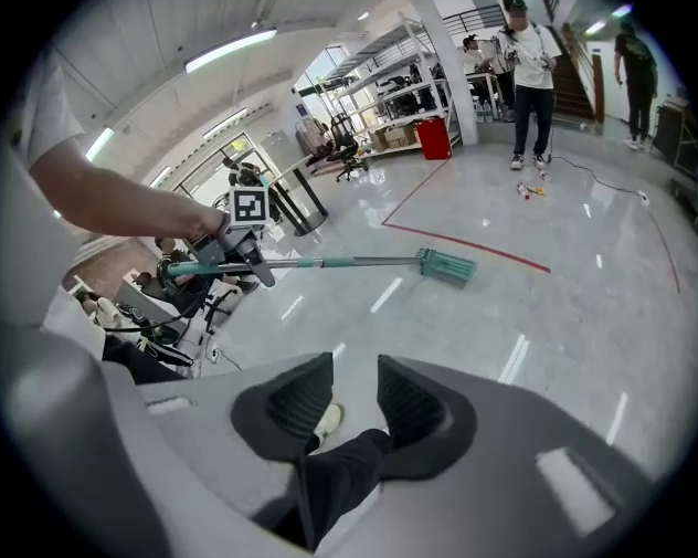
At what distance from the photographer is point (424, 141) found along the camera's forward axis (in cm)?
139.7

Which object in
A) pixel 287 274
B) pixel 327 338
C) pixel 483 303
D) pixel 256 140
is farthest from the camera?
pixel 256 140

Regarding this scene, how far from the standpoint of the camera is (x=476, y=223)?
86.9 centimetres

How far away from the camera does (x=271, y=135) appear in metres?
3.26

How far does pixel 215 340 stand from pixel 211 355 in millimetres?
170

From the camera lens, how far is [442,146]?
1.35 metres

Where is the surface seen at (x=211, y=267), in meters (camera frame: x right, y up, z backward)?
(-0.257, 0.020, -0.261)

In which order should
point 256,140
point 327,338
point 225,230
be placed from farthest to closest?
point 256,140
point 327,338
point 225,230

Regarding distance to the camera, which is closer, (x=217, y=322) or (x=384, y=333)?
(x=384, y=333)

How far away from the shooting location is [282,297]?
1.34m

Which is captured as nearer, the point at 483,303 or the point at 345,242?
the point at 483,303

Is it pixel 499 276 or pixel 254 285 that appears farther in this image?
pixel 254 285

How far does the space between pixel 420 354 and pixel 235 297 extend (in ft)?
6.79

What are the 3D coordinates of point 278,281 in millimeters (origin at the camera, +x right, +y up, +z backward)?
(-670, -22, -1520)

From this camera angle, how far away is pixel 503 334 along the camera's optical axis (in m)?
0.51

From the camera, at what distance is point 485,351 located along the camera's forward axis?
0.51 meters

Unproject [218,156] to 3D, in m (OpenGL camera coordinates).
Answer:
(-3.459, 3.202, -3.115)

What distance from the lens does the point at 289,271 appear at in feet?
5.03

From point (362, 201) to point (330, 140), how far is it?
4.22m

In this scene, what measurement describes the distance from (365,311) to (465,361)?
21.44 inches

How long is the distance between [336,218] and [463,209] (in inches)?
48.13

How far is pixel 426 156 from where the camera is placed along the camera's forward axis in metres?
1.56

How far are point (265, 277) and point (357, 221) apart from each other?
1316 millimetres
